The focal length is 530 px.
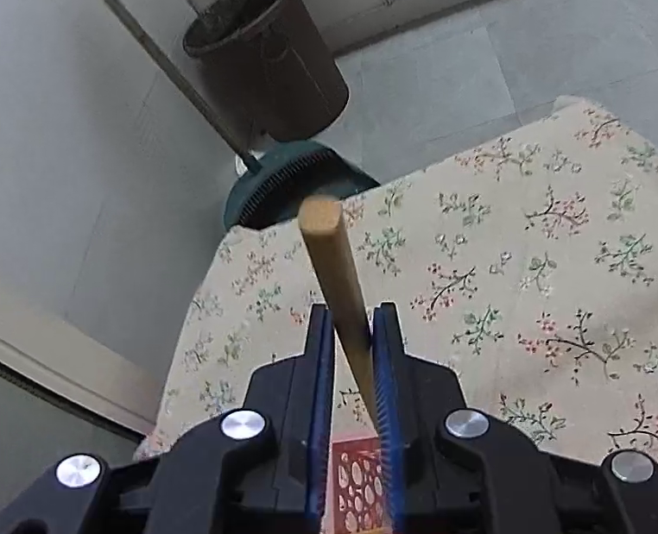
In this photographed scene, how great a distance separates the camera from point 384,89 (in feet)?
3.491

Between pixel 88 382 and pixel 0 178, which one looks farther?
pixel 0 178

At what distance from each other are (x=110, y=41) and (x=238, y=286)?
0.555 m

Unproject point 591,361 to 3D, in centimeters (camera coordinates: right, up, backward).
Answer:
(19.0, -7.5, -35.2)

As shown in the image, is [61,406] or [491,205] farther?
[61,406]

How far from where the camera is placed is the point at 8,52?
0.604m

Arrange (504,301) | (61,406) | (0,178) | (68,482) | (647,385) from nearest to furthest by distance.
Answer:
(68,482), (647,385), (504,301), (61,406), (0,178)

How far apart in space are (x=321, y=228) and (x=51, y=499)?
0.065 metres

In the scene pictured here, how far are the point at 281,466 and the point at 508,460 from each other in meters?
0.035

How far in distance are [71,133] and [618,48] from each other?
94.7 cm

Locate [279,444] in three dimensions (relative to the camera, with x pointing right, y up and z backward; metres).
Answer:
(-0.008, -0.030, -0.086)

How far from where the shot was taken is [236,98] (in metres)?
1.003

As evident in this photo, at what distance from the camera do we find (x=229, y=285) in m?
0.581

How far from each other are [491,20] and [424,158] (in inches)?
15.35

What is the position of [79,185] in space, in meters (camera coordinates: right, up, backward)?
(-0.365, 0.108, -0.709)

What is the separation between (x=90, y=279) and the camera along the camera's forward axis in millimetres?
697

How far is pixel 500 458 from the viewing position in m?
0.075

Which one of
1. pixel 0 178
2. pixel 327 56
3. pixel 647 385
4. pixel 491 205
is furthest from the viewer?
pixel 327 56

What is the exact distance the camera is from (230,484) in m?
0.076

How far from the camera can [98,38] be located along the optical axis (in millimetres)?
788

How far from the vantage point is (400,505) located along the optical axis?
7.4 cm

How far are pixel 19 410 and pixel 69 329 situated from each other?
0.106 m

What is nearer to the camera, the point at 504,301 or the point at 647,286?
the point at 647,286
